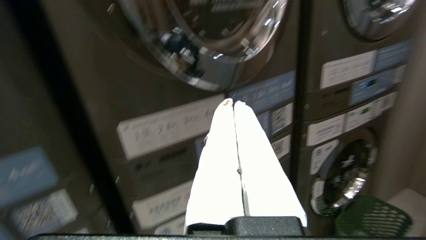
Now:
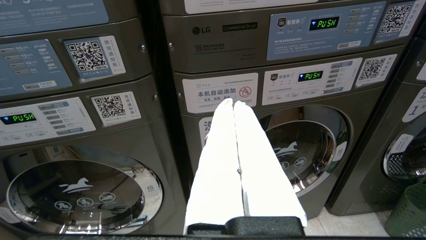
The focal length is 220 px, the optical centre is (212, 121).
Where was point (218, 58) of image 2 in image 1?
[161, 179]
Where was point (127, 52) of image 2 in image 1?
[78, 198]
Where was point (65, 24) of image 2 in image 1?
[13, 198]
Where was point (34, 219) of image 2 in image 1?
out of view
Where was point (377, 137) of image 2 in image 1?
[300, 189]
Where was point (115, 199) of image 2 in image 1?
out of view
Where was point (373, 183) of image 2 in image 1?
[312, 223]
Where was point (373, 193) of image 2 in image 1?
[316, 231]
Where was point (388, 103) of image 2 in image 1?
[297, 164]
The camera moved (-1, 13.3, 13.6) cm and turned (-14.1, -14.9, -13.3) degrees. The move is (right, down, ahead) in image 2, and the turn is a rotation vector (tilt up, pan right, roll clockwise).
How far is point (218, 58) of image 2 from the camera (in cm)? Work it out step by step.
In image 1: (161, 179)
Lens distortion: small
With the camera's turn undone = (161, 179) rotated by (14.1, 14.9, 13.3) degrees = (214, 117)
Parallax in y = 117 - 58 = 59 px
Pixels from centre = 117 - 121 = -4 px
Depth = (focal length · move down - pixels from centre · move ahead) / parallax = (220 · 13.3 - (-4) · 13.6) / 59 = (2926 - (-54.4)) / 59 = 2980.4 / 59 = 50.5 cm
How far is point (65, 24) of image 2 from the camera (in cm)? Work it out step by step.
In image 1: (13, 198)
Lens distortion: small
With the camera's turn undone = (13, 198) rotated by (14.1, 14.9, 13.3) degrees = (98, 101)
Parallax in y = 101 - 24 = 77 px
Pixels from centre = 101 - 121 = -20 px
Depth = (focal length · move down - pixels from centre · move ahead) / parallax = (220 · 13.3 - (-20) · 13.6) / 77 = (2926 - (-272)) / 77 = 3198 / 77 = 41.5 cm
